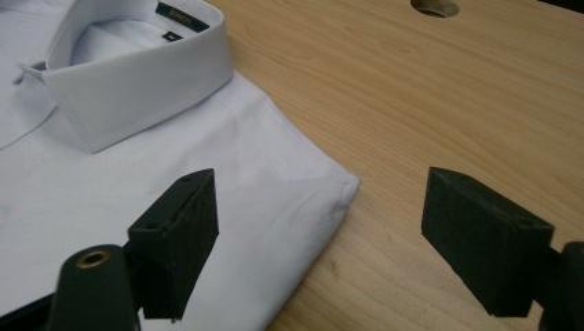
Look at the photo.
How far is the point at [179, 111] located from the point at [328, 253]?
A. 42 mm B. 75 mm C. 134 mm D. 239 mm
C
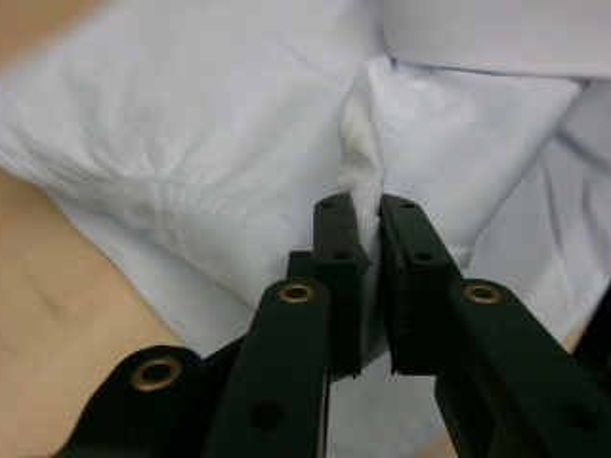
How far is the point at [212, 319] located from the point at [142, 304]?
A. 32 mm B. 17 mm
A
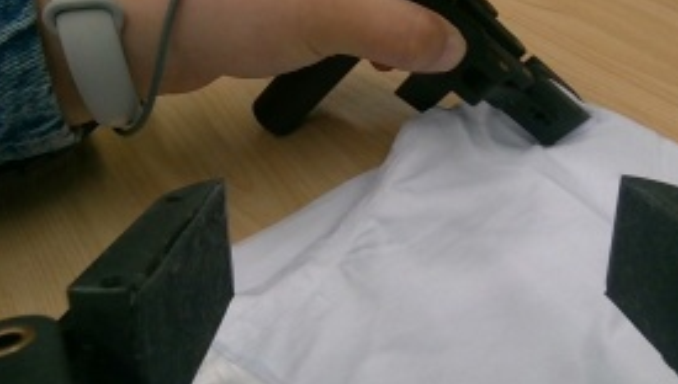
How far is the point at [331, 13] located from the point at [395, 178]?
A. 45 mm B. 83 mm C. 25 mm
B
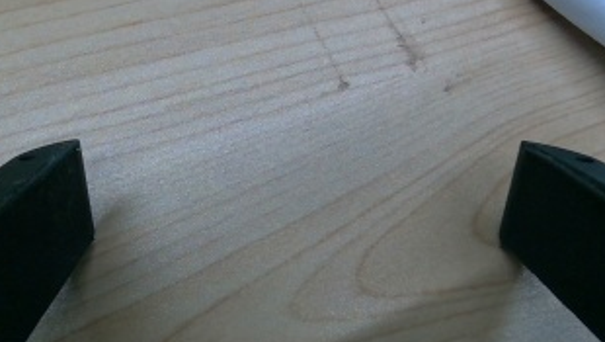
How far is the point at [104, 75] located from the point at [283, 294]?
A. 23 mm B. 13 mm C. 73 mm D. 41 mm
C
